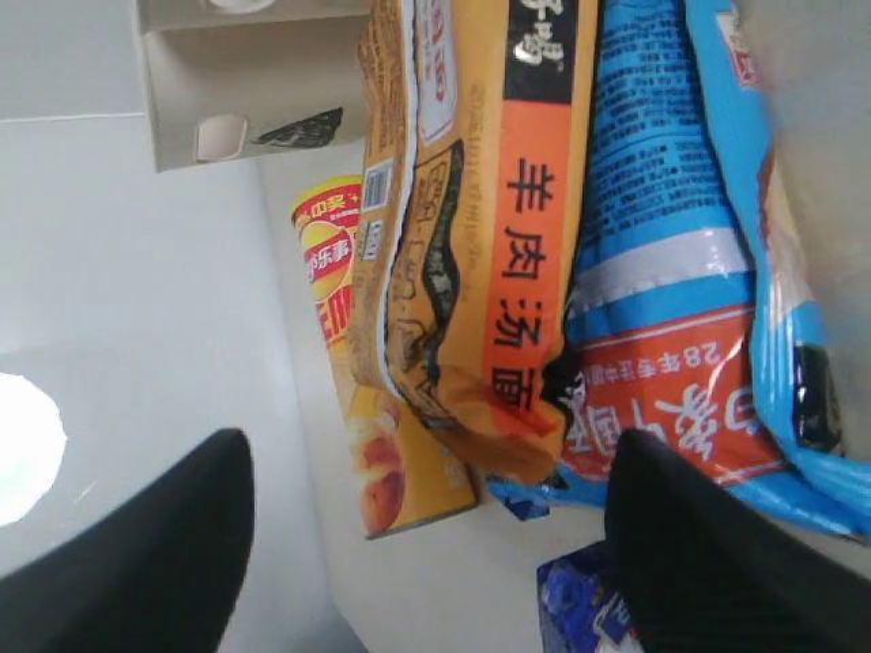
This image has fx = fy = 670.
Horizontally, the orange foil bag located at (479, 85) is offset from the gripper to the right.
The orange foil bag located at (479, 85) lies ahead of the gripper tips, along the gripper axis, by 6 cm.
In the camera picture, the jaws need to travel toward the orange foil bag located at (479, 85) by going up.
